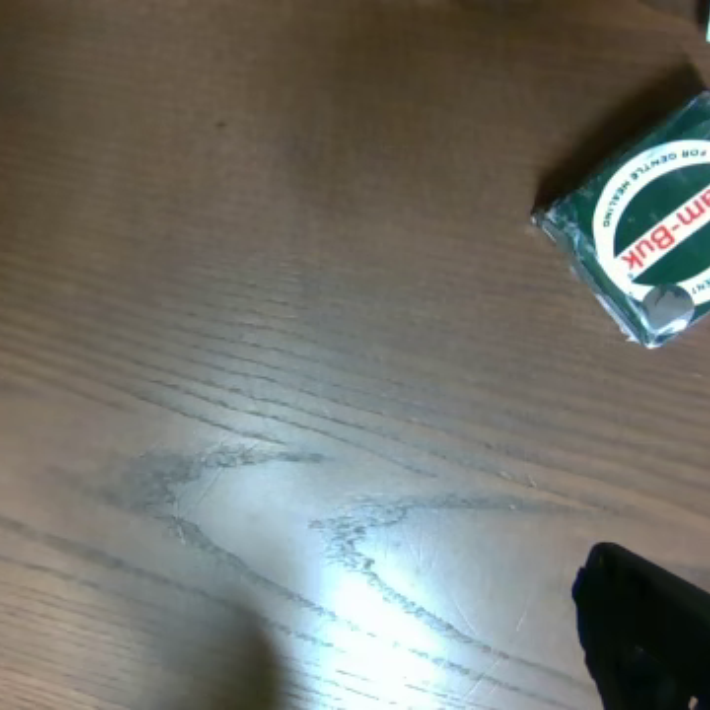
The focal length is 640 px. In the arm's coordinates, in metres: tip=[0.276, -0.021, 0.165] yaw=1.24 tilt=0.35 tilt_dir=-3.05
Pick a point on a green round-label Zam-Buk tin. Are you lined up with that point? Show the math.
Green round-label Zam-Buk tin: at (683, 219)
Spot straight below the gripper: (320, 378)
Offset right in the image ≈ 0.122 m
Offset up in the image ≈ 0.063 m
Image right, in the arm's axes = (cos(yaw), sin(yaw)) = (cos(1.24), sin(1.24)) = (0.325, 0.946)
Image up, in the arm's axes = (-sin(yaw), cos(yaw)) = (-0.946, 0.325)
Move = offset right * image right + offset up * image up = 0.122 * (0.325, 0.946) + 0.063 * (-0.946, 0.325) = (-0.020, 0.136) m
Target = tip + move = (0.276, -0.021) + (-0.020, 0.136) = (0.256, 0.115) m
Distance to move = sqrt((-0.020)^2 + 0.136^2) = 0.137 m
Lined up (within 0.02 m)? 0.137 >= 0.02, so no
